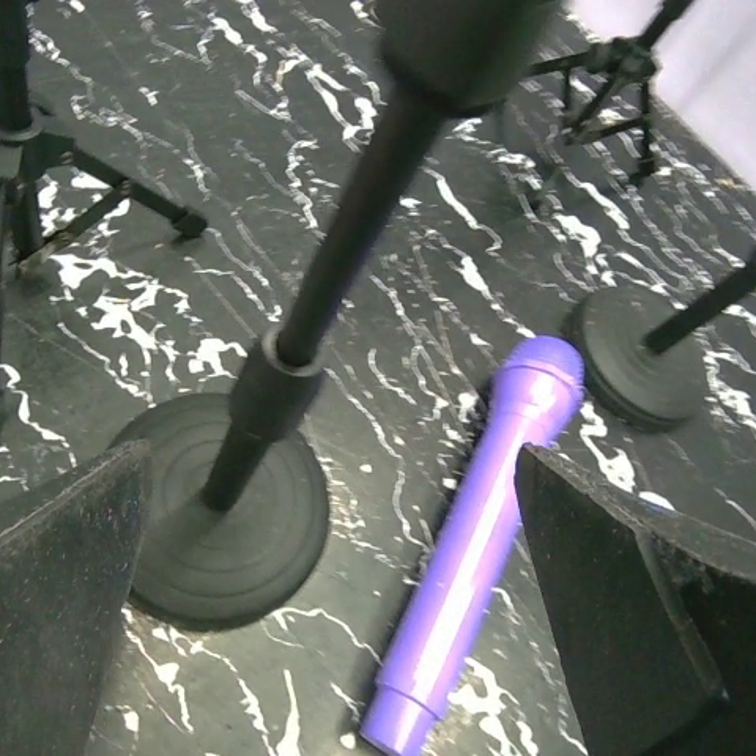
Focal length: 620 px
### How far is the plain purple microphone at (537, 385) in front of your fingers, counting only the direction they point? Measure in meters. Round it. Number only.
0.13

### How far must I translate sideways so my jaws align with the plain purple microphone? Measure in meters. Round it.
right: 0.11

